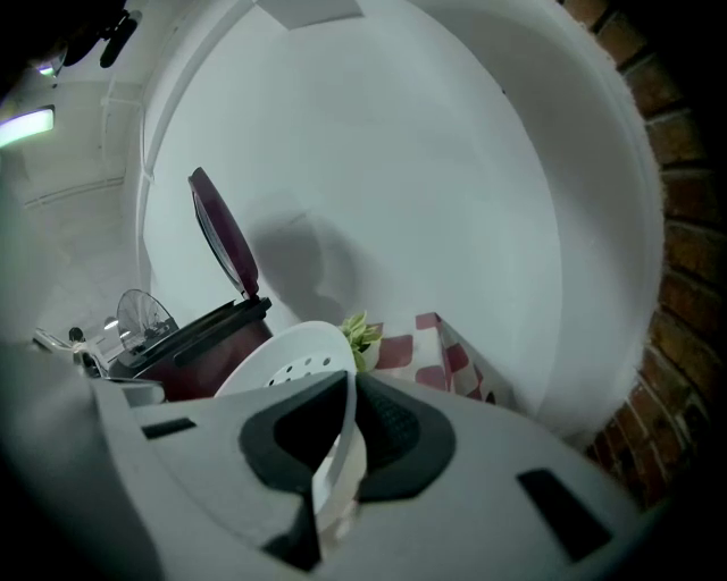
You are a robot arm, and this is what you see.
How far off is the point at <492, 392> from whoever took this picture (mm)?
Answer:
359 millimeters.
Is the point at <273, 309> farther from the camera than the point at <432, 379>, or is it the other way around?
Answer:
The point at <273, 309>, I'd say.
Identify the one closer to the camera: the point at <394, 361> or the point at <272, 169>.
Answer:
Going with the point at <394, 361>.
